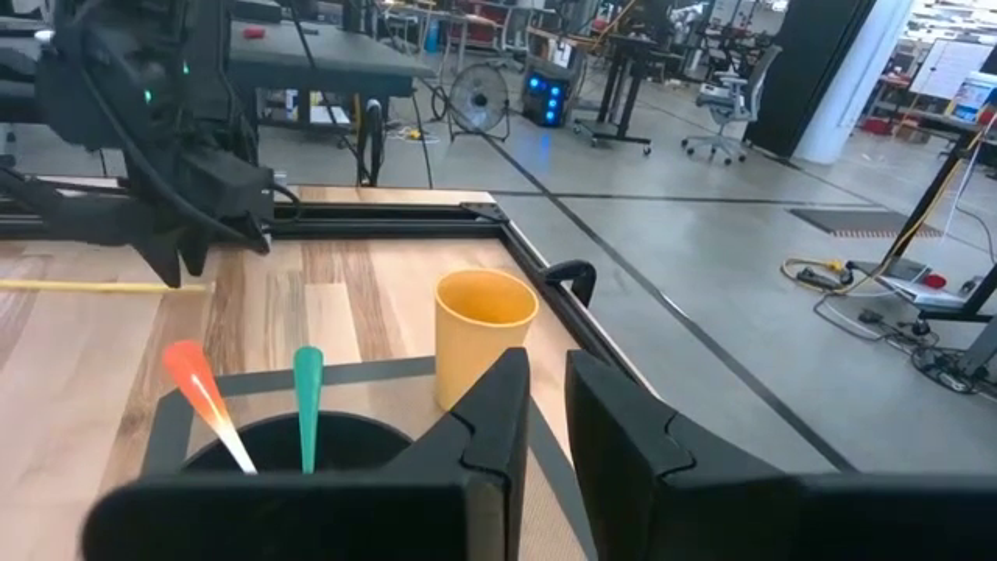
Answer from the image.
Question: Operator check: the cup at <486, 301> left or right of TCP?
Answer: For the cup at <486, 301>, it's left.

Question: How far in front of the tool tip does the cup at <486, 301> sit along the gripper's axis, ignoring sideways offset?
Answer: Estimated 29.4 cm.

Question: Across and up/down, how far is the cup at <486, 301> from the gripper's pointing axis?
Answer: The alignment correction needed for the cup at <486, 301> in the end effector's frame is 2.1 cm to the left and 10.7 cm down.

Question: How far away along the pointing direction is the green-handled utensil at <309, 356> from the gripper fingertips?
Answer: 17.2 cm along the approach axis.

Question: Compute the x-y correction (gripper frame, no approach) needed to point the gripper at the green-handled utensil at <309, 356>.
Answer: The gripper should go 12.5 cm to the left and 9.2 cm down.

